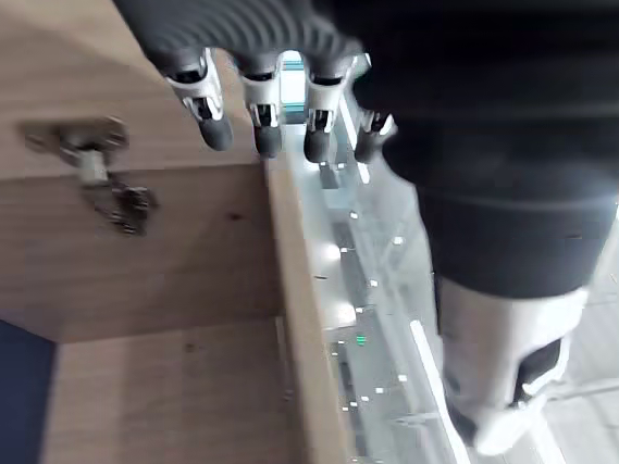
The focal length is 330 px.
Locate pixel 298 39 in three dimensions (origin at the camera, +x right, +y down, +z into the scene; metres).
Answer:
(-0.002, -0.038, 0.065)

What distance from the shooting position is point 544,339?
0.080 m

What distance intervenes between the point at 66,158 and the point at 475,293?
0.208 m

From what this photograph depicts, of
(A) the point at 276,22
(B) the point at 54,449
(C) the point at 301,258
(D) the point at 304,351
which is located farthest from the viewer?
(B) the point at 54,449

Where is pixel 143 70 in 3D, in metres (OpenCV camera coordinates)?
(-0.080, -0.078, 0.158)

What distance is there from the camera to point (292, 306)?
140 millimetres

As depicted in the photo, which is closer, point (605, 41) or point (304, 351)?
point (605, 41)

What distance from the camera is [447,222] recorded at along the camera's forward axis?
70mm

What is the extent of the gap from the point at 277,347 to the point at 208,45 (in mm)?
391

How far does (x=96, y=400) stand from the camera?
39.1cm

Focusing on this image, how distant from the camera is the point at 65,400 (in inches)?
15.43

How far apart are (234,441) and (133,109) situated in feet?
1.171

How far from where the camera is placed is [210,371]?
0.402 m

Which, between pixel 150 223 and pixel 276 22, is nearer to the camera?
pixel 276 22

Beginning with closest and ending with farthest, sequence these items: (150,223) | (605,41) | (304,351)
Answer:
(605,41)
(304,351)
(150,223)

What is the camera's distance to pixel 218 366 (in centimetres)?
40.4

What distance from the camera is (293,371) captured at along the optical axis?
12.9cm

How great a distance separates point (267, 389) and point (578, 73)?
0.415 m

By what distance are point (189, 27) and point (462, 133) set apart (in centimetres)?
5.9

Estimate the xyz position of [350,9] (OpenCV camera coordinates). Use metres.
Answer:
(0.006, -0.033, 0.048)

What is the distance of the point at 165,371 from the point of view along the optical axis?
404mm

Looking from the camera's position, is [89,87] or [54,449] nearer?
[89,87]

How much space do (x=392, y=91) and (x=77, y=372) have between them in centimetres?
50.2
